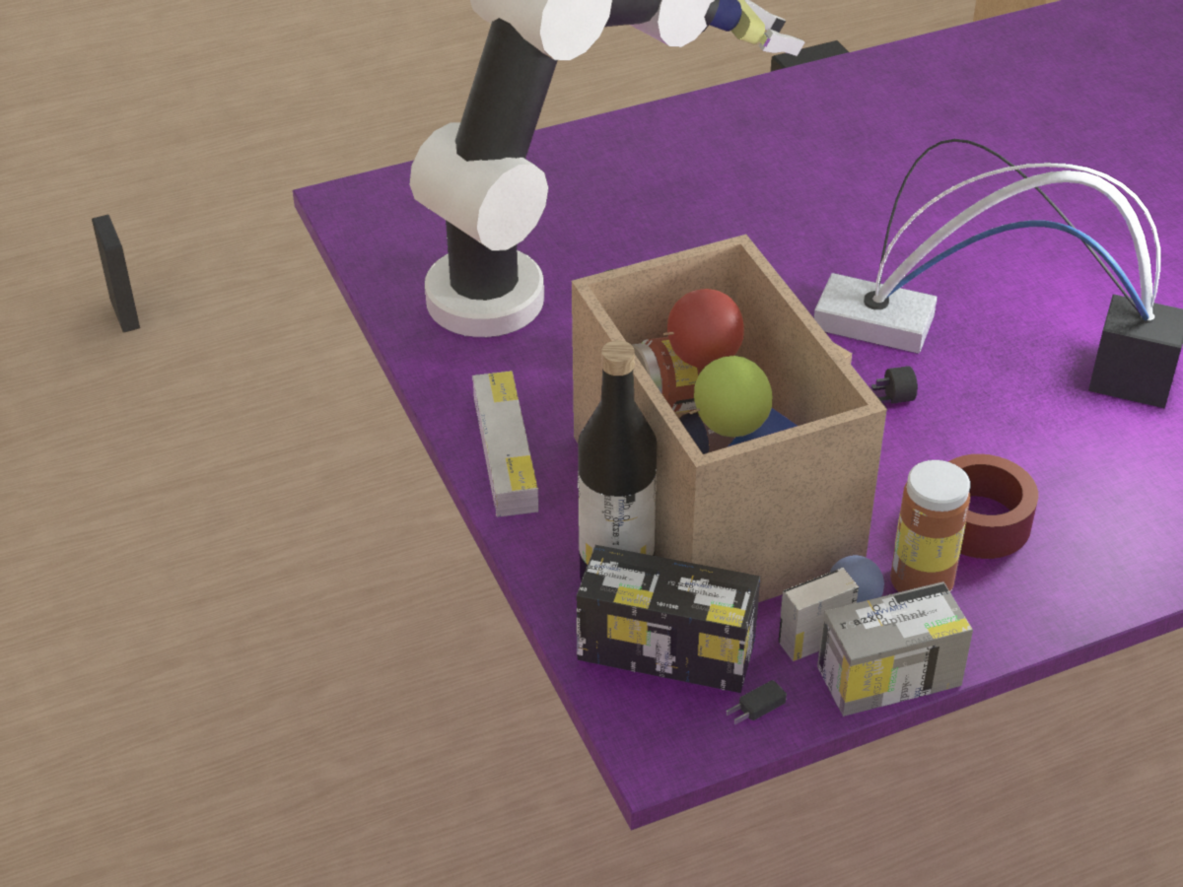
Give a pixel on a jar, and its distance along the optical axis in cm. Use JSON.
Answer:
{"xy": [930, 526], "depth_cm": 182.3}

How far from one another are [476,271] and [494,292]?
0.04 meters

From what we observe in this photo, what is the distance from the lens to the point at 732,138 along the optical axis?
250.7 cm

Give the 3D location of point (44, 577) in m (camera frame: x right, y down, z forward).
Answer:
(-0.927, 0.226, 3.190)

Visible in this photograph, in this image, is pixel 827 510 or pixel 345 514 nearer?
pixel 827 510

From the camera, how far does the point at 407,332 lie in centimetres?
221.7

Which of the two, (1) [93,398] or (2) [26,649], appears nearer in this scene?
(2) [26,649]

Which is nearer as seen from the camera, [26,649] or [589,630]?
[589,630]

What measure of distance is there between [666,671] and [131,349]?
2075mm

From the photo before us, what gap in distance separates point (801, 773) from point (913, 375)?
0.98 meters

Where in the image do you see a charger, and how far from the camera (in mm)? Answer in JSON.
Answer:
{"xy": [759, 702], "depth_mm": 1792}

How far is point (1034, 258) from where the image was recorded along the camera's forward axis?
2.31 metres

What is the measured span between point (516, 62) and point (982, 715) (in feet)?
4.70

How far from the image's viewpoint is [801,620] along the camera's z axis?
1809 millimetres

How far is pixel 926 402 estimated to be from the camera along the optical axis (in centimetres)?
212.3

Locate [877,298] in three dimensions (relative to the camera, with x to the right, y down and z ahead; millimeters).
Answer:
(333, -169, 2190)

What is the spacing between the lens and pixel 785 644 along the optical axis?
1.85 m

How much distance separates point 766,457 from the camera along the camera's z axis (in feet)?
5.79

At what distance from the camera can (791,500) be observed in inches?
71.62
